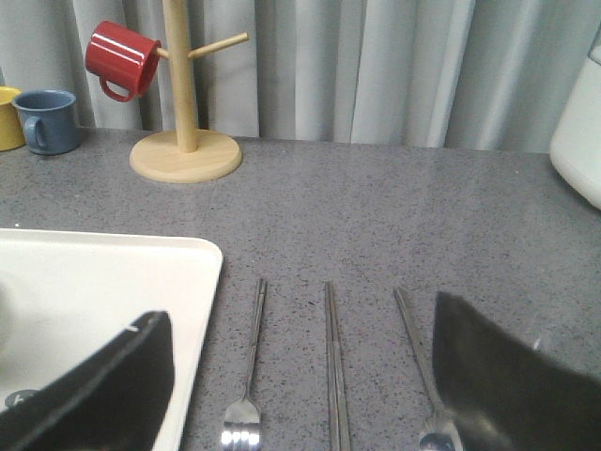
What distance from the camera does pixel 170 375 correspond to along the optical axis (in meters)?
0.113

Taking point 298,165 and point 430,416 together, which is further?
point 298,165

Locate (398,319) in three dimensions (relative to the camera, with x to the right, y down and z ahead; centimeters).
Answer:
(9.0, 9.3, 41.1)

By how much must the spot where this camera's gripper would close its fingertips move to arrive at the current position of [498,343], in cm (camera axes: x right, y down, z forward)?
(3.6, -0.7, -2.6)

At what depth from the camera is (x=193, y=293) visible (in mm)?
422

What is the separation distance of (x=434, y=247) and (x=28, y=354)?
0.389m

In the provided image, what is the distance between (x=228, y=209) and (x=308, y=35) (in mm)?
272

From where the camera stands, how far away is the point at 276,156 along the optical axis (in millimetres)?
668

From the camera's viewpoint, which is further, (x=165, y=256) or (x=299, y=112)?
(x=299, y=112)

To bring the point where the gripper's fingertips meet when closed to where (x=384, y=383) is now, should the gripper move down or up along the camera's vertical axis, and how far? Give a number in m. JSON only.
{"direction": "down", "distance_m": 0.097}

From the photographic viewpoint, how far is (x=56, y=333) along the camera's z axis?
37.6cm

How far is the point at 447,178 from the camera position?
2.096 feet

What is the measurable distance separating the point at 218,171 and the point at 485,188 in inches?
13.94

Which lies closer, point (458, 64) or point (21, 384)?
point (21, 384)

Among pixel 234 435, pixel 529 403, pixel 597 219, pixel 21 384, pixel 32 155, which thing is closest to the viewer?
pixel 529 403

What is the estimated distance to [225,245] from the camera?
487 millimetres

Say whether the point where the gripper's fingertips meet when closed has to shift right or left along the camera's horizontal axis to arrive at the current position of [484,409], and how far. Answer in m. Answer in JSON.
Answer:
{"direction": "right", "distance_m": 0.034}

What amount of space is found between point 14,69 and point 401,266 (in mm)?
604

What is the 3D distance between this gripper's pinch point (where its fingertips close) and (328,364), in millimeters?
266

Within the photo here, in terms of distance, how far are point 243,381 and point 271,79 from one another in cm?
47.1

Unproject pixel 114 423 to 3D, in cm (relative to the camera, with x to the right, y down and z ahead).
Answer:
(-3.3, 3.7, 8.3)

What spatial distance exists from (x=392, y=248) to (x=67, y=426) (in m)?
0.450

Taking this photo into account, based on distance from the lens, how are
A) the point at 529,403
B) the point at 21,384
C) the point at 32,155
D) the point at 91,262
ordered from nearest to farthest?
1. the point at 529,403
2. the point at 21,384
3. the point at 91,262
4. the point at 32,155

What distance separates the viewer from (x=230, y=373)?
0.355 m

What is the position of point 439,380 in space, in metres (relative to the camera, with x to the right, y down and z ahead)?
(0.035, 0.041, 0.115)

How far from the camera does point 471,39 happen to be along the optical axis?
0.648 meters

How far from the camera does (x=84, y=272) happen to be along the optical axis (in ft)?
1.433
